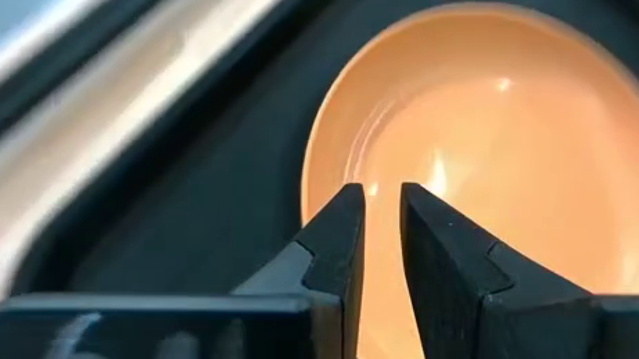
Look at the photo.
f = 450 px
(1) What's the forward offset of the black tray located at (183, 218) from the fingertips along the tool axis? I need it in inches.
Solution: Approximately 4.8 inches
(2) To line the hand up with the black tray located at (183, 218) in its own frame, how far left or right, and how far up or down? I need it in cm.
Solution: Left by 10.1 centimeters / down by 7.8 centimeters
